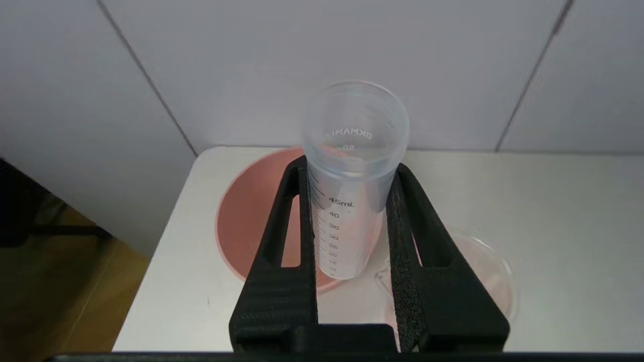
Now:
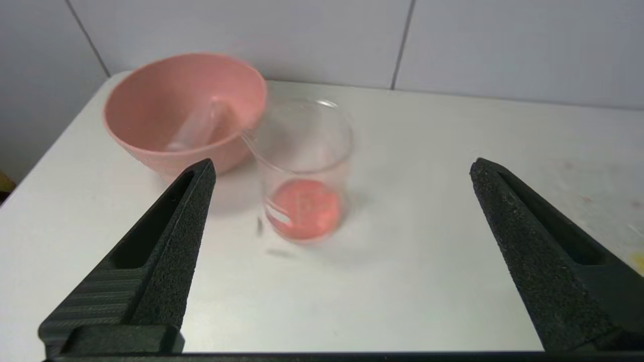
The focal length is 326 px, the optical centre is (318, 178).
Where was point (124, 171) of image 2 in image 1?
[230, 270]
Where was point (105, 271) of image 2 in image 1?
on the gripper
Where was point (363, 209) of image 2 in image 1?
hidden
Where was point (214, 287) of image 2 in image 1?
out of view
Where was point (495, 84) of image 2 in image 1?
[630, 136]
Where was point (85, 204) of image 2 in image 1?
[200, 312]
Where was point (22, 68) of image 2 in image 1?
[116, 150]
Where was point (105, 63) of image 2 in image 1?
[191, 141]
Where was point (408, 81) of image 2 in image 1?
[518, 139]
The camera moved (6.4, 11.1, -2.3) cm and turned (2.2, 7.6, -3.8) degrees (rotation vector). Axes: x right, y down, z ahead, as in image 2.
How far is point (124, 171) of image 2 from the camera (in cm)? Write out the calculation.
Match in image 1: (230, 270)
Lens distortion: small
With the camera's turn undone = (230, 270) rotated by (-2.2, -7.6, 3.8) degrees = (173, 281)
Disparity in y = 281 − 171 = 110 px
Pixels from centre = 281 − 178 = 103 px
Depth = (focal length × move down − pixels from centre × move ahead) / disparity = (326 × 11.1 − 103 × (-2.3)) / 110 = (3618.6 − (-236.9)) / 110 = 3855.5 / 110 = 35.0 cm
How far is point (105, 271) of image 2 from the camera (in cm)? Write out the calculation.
Match in image 1: it moves with the camera, so can't triangulate
Depth by eye ≈ 7.0 cm
